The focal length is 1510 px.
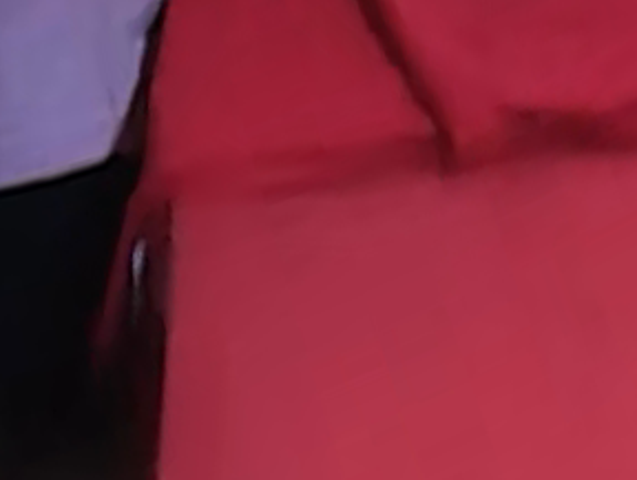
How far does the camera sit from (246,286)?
62.2cm

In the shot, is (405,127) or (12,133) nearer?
(405,127)

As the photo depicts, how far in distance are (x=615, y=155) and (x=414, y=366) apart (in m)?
0.128

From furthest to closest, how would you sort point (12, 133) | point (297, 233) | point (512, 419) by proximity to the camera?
point (12, 133)
point (297, 233)
point (512, 419)

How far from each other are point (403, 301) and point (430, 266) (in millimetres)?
19

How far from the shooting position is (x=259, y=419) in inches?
23.32

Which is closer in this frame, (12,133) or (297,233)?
(297,233)

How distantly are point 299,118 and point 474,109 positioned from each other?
0.249 ft

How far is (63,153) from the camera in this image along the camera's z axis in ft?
2.463

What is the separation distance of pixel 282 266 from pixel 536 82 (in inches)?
5.43

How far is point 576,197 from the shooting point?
623 mm

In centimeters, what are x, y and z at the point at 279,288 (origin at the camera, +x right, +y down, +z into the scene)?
(-1.6, 2.0, 62.0)

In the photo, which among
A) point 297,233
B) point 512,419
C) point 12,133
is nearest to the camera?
point 512,419

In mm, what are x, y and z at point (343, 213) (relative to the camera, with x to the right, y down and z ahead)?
(11, -11, 637)

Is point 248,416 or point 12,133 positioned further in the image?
point 12,133

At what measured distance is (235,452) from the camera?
1.906ft

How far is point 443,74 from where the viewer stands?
0.651m

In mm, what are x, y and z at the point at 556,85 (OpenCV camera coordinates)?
(104, -68, 652)

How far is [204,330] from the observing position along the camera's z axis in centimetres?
60.7

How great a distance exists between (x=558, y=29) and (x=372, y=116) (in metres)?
0.094

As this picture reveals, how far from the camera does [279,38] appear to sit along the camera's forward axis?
682 millimetres

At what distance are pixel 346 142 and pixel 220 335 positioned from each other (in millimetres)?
104

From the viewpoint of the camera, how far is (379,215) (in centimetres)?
63.4
